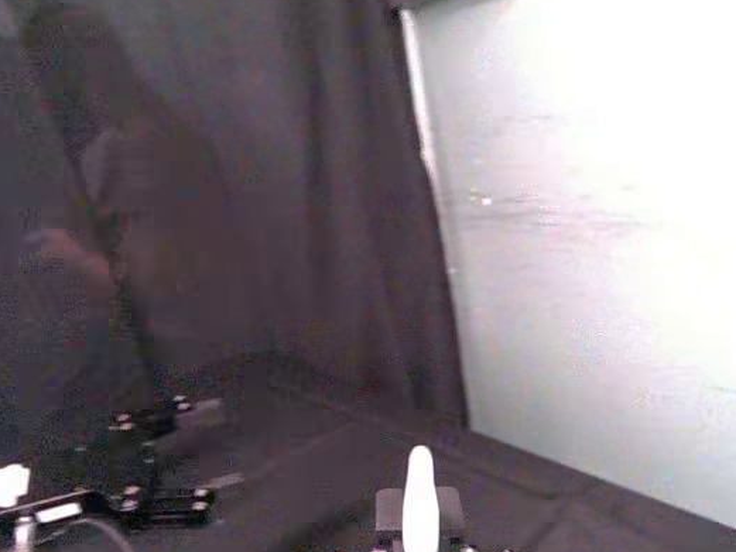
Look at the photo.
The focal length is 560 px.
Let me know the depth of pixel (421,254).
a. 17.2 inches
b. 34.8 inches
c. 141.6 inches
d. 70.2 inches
b. 34.8 inches
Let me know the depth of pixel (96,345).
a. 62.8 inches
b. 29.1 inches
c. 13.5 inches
b. 29.1 inches
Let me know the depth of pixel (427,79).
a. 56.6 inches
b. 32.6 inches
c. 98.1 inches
b. 32.6 inches
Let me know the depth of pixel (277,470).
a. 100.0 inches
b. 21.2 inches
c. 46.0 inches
b. 21.2 inches
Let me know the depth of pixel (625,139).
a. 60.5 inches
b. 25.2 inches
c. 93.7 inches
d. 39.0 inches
b. 25.2 inches
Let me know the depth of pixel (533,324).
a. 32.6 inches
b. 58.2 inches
a. 32.6 inches
